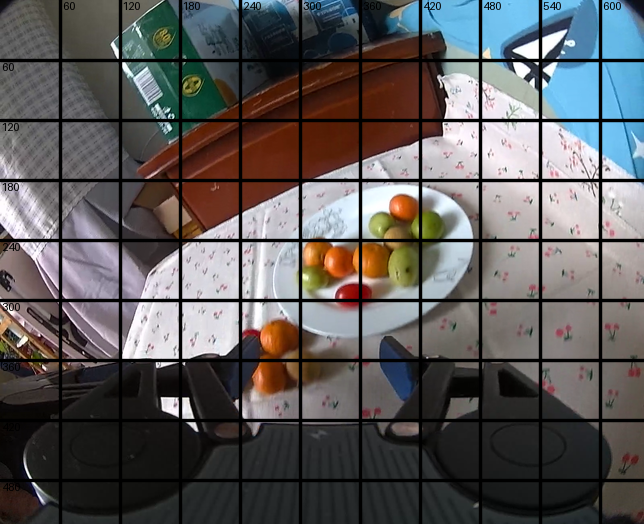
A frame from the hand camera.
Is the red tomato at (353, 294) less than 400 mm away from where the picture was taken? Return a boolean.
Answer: True
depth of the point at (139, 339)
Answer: ~375 mm.
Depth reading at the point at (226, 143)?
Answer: ~400 mm.
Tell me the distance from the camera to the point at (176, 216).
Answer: ~607 mm.
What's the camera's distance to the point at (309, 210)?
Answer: ~409 mm.
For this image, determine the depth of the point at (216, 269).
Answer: ~414 mm.
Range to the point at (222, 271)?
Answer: ~402 mm.
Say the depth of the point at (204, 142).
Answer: ~380 mm.
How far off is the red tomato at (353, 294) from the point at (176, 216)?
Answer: ~516 mm.
